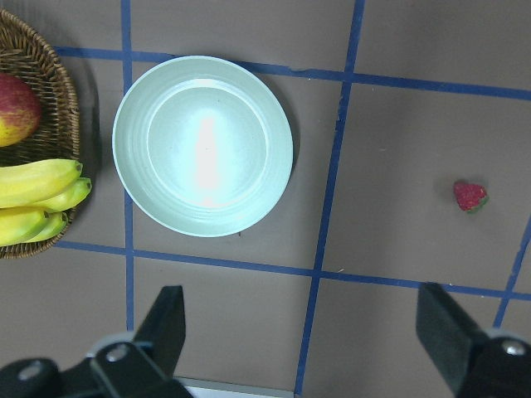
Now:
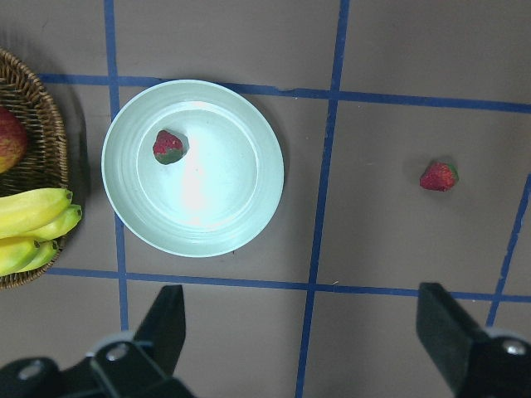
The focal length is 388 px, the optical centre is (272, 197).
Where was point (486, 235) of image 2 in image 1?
[500, 229]
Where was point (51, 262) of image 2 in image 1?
[60, 234]
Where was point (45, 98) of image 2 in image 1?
[59, 70]
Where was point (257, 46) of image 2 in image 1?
[272, 25]
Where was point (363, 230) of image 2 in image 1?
[372, 218]
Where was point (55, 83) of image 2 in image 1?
[70, 56]
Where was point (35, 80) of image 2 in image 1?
[50, 51]
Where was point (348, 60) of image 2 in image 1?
[364, 42]
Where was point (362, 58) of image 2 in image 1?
[379, 40]
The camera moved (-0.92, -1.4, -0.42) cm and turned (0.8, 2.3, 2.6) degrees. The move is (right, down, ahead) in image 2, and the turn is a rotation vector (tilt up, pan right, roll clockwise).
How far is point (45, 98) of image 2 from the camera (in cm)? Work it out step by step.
In image 1: (59, 70)
Lens distortion: small
Without the rotation = (59, 70) rotated by (-0.8, -2.3, -2.6) degrees = (34, 83)
Shift in y = 83 - 98 = -15 px
Pixels from centre = 83 - 197 = -114 px
Depth = (focal length * move down - pixels from centre * move ahead) / shift = (388 * (-1.4) - (-114) * (-0.42)) / (-15) = (-543.2 - 47.88) / (-15) = -591.08 / (-15) = 39.4 cm
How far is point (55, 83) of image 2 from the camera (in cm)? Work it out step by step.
In image 1: (70, 56)
Lens distortion: small
Without the rotation = (70, 56) rotated by (-0.8, -2.3, -2.6) degrees = (45, 69)
Shift in y = 69 - 83 = -14 px
Pixels from centre = 69 - 197 = -128 px
Depth = (focal length * move down - pixels from centre * move ahead) / shift = (388 * (-1.4) - (-128) * (-0.42)) / (-14) = (-543.2 - 53.76) / (-14) = -596.96 / (-14) = 42.6 cm
